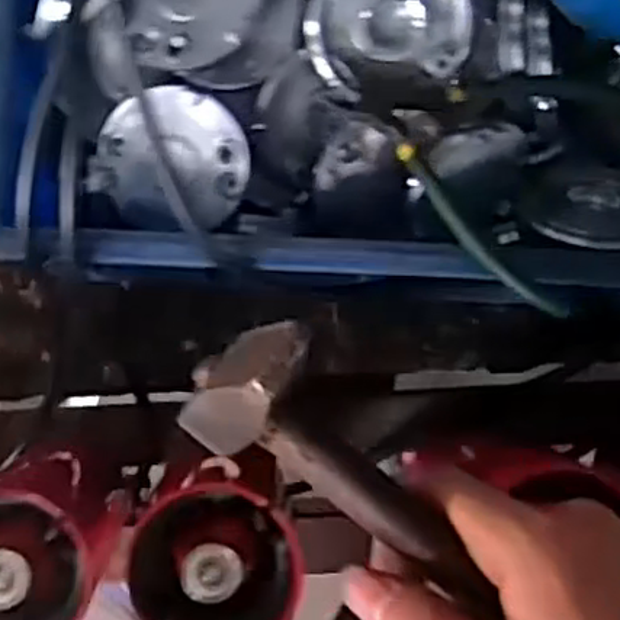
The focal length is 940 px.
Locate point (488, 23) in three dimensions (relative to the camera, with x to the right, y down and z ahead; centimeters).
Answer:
(8.6, -14.1, 47.1)

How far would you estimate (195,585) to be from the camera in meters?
0.409

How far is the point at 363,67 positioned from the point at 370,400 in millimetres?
211

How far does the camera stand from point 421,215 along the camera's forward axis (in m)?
0.471

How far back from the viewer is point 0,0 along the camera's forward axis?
42.9 cm

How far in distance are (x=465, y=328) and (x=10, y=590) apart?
1.047 feet

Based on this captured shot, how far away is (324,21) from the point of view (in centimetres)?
44.5

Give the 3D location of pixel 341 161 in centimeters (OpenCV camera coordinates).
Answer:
(1.4, -7.2, 45.7)

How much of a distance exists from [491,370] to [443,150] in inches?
7.19

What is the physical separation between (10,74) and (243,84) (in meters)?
0.116

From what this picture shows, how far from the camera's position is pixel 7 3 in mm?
428

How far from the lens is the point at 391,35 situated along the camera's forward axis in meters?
0.450

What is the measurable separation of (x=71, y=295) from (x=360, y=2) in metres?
0.246

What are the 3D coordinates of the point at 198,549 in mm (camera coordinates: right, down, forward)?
(-49, 104, 408)

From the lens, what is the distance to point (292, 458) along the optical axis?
1.021ft

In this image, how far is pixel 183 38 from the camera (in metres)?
0.446

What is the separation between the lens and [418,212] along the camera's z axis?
469mm
